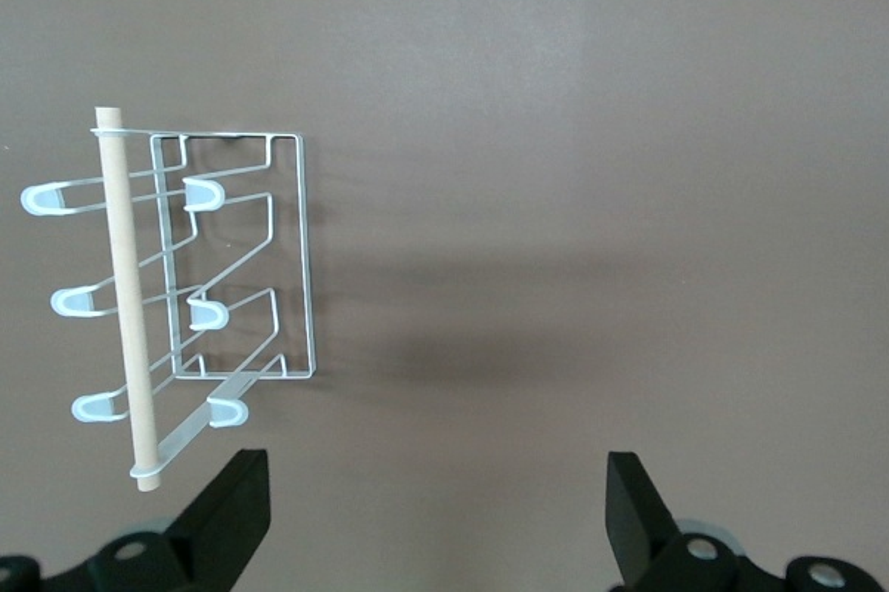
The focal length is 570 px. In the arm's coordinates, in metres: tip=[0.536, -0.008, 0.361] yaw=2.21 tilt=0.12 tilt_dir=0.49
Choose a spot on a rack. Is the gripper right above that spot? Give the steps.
Rack: at (263, 229)
Spot straight below the gripper: (472, 230)
Gap right in the image ≈ -0.191 m
Gap up in the image ≈ 0.003 m
Image right, in the arm's axes = (cos(yaw), sin(yaw)) = (cos(2.21), sin(2.21)) = (-0.597, 0.803)
Image up, in the arm's axes = (-sin(yaw), cos(yaw)) = (-0.803, -0.597)
Move = gap right · image right + gap up · image up = -0.191 · (-0.597, 0.803) + 0.003 · (-0.803, -0.597) = (0.112, -0.155) m
New position = tip + move = (0.536, -0.008) + (0.112, -0.155) = (0.648, -0.163) m
Length of the move = √(0.112² + (-0.155)²) = 0.191 m
Lined up (within 0.02 m)? 0.191 ≥ 0.02, so no
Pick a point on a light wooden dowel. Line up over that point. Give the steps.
Light wooden dowel: at (120, 211)
Spot straight below the gripper: (472, 230)
Gap right in the image ≈ -0.208 m
Gap up in the image ≈ 0.047 m
Image right, in the arm's axes = (cos(yaw), sin(yaw)) = (cos(2.21), sin(2.21)) = (-0.597, 0.803)
Image up, in the arm's axes = (-sin(yaw), cos(yaw)) = (-0.803, -0.597)
Move = gap right · image right + gap up · image up = -0.208 · (-0.597, 0.803) + 0.047 · (-0.803, -0.597) = (0.086, -0.195) m
New position = tip + move = (0.536, -0.008) + (0.086, -0.195) = (0.622, -0.203) m
Length of the move = √(0.086² + (-0.195)²) = 0.213 m
Lined up already (within 0.02 m)? 0.213 ≥ 0.02, so no
